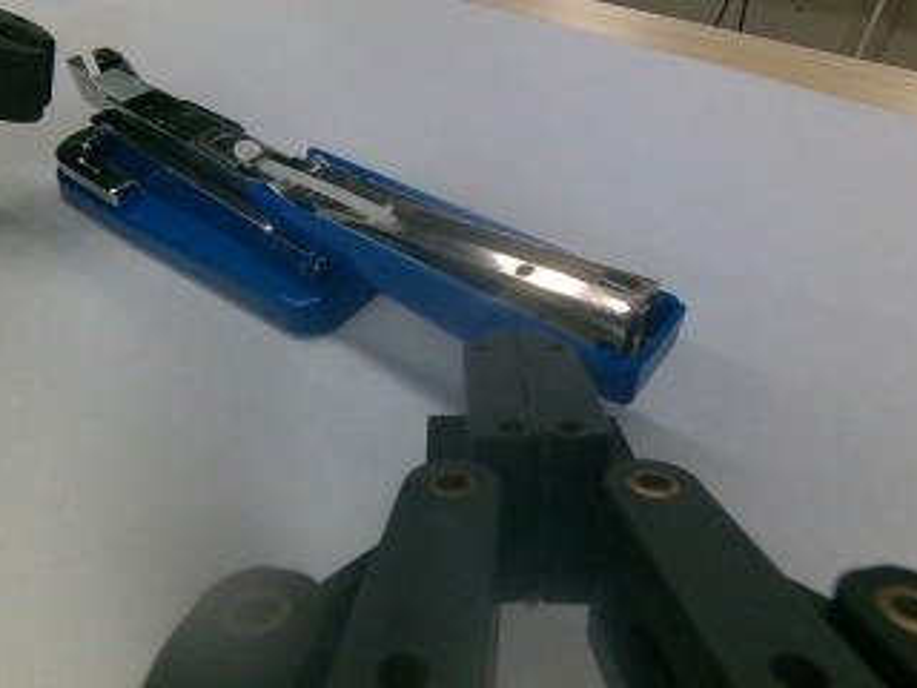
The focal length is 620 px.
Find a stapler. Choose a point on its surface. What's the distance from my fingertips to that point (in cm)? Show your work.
Where the fingertips would meet: at (506, 391), depth ≈ 11.2 cm
Stapler: at (299, 233), depth ≈ 16.2 cm
Ahead = object depth - fingertip depth = 16.2 - 11.2 = 5.0 cm
Right of the fingertips ≈ -5.0 cm
Down from the fingertips ≈ -3.7 cm
Distance = √(ahead² + right² + down²) = √(5.0² + (-5.0)² + (-3.7)²) = 8.0 cm
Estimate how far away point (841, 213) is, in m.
0.201
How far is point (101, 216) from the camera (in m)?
0.202
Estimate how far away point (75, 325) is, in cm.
17.5
